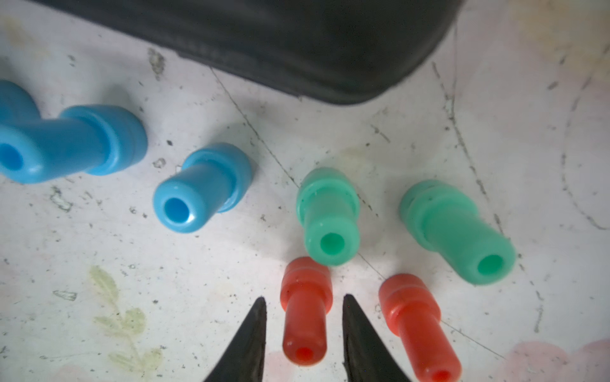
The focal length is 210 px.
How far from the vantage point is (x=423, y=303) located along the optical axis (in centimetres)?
10.0

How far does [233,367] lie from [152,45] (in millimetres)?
111

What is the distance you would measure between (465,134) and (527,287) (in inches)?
3.52

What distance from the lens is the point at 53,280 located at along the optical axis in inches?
5.06

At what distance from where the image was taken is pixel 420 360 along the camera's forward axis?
0.085 metres

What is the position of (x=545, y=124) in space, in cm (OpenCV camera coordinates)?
(10.0, -2.4, 8.8)

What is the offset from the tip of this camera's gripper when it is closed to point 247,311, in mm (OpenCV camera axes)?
(-33, 19, 33)

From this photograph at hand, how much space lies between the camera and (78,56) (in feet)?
0.288

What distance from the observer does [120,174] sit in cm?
10.4

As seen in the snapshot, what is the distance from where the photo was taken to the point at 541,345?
0.410 ft

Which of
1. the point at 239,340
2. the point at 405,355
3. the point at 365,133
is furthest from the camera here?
the point at 405,355

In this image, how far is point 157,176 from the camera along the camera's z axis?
10.3cm

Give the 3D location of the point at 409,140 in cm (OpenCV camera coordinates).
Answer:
(4.6, -1.9, 9.2)

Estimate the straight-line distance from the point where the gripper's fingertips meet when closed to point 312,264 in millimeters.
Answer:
20

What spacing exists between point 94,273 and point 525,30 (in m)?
0.233

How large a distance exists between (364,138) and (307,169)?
2.8cm

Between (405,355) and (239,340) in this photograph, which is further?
(405,355)

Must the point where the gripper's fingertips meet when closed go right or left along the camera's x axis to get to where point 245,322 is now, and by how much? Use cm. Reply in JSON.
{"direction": "left", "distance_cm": 2.2}

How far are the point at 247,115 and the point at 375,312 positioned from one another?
0.397ft

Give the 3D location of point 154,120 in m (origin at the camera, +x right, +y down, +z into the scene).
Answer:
(-0.065, -0.027, 0.094)

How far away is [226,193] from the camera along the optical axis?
79mm

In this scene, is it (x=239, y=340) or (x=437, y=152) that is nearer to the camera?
(x=239, y=340)

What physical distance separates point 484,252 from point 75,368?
0.259m

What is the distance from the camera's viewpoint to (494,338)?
125 millimetres

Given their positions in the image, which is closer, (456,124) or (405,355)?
(456,124)

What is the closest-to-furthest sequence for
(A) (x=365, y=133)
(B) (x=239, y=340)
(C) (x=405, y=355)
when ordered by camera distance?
1. (B) (x=239, y=340)
2. (A) (x=365, y=133)
3. (C) (x=405, y=355)

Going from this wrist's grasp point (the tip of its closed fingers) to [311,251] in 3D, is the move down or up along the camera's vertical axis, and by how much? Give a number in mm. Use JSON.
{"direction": "up", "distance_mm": 32}
